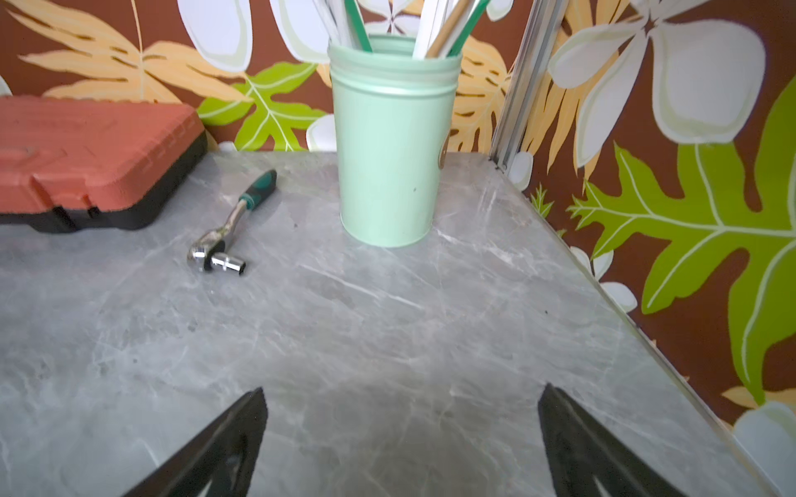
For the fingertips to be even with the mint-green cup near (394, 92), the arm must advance 15 centimeters.
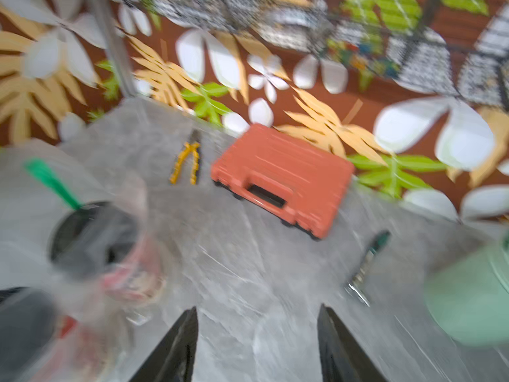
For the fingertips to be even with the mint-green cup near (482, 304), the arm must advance 14 centimeters.
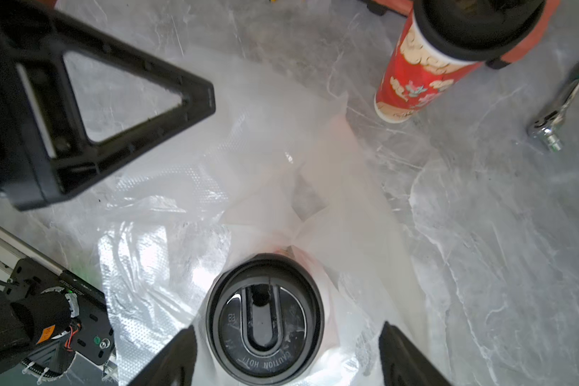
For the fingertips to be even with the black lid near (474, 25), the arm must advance 14 centimeters.
